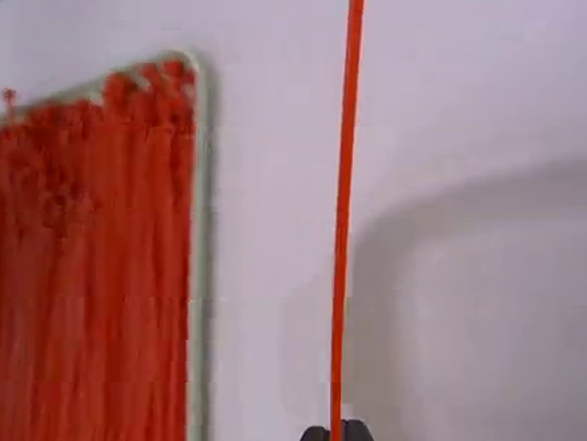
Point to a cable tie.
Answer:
(348, 203)

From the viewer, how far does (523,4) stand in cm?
23.5

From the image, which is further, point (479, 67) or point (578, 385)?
point (479, 67)

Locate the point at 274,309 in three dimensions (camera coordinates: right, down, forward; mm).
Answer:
(-10, 49, 286)

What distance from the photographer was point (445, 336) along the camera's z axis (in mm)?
226

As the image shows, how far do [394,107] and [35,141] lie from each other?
11.88 inches

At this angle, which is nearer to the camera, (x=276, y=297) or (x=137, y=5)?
(x=276, y=297)

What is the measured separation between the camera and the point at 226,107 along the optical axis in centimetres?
33.1

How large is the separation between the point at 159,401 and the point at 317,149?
0.177m

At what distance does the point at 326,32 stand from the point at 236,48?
0.066 m

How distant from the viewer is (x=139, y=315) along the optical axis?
0.333 metres

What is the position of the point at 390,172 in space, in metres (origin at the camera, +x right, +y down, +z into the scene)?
(0.048, -0.024, 0.259)

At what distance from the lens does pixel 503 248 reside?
218mm

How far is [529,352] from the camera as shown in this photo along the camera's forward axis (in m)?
0.205

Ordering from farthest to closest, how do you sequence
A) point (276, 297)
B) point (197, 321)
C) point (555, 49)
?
point (197, 321)
point (276, 297)
point (555, 49)

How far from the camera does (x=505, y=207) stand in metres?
0.221

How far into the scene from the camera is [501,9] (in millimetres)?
240

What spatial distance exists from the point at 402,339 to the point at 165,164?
18.5 centimetres
